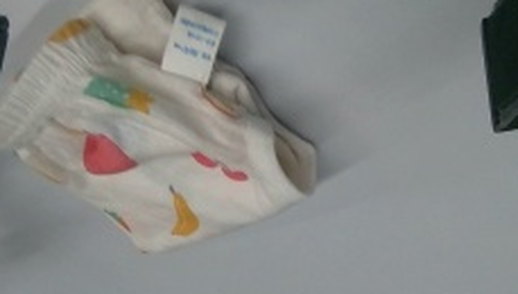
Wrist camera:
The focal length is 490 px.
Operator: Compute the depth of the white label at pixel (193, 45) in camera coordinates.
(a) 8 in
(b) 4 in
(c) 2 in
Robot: a
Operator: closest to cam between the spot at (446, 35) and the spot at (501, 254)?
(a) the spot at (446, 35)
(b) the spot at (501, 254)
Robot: a
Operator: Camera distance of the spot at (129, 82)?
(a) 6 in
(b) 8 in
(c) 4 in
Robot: b
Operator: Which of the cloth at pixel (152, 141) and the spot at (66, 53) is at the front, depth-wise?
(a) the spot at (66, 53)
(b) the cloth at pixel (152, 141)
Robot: a
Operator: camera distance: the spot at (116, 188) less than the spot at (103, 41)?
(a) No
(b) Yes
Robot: a
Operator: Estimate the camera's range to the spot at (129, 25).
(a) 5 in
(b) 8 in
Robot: b
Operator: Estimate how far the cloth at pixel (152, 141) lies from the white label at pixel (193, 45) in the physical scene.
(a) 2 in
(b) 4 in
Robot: a
